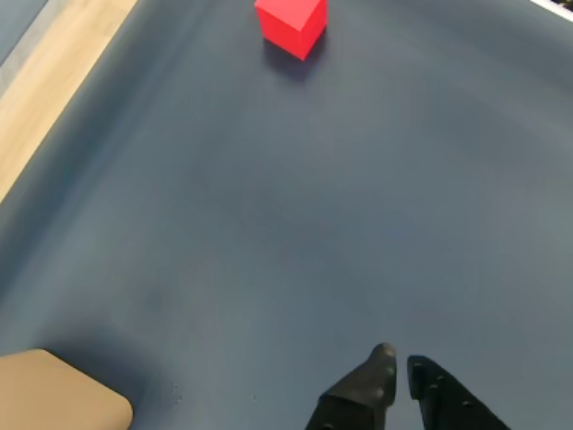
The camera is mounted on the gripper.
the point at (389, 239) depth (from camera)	7.2 in
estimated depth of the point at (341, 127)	7.6 in
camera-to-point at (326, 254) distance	7.3 in
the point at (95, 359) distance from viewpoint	7.4 in
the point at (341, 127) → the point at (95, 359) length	6.5 in
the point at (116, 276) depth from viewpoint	7.6 in
